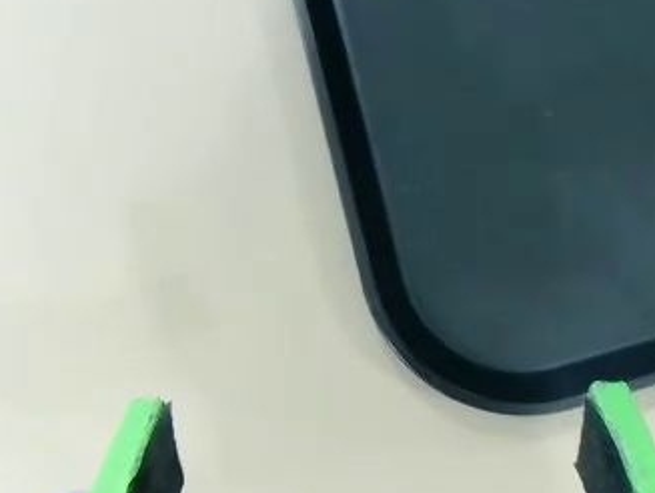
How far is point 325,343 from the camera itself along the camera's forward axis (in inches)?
10.50

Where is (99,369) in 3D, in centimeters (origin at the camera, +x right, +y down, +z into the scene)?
(-9.1, 4.9, 27.6)

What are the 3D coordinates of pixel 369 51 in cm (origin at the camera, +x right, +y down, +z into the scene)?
(1.6, -7.4, 26.9)

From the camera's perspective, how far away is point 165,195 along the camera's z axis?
0.277 metres

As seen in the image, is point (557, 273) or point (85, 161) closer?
point (557, 273)

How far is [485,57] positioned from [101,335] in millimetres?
184

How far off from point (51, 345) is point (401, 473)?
0.147 meters

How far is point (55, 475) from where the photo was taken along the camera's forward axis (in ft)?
0.906

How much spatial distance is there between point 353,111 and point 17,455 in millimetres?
198

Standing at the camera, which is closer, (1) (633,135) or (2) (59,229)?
(1) (633,135)

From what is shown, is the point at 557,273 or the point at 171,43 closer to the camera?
the point at 557,273

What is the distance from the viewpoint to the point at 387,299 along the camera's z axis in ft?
0.830

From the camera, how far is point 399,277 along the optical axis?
0.858 ft

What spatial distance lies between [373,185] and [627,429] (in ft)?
0.541

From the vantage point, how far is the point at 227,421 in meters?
0.269

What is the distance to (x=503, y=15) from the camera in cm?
26.4

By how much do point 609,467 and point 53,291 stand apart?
9.12 inches

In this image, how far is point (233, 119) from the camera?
0.906 feet

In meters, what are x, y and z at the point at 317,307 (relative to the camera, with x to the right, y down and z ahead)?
(-0.004, 0.023, 0.268)

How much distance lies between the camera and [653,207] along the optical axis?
0.253 metres

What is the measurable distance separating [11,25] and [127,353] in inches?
6.03
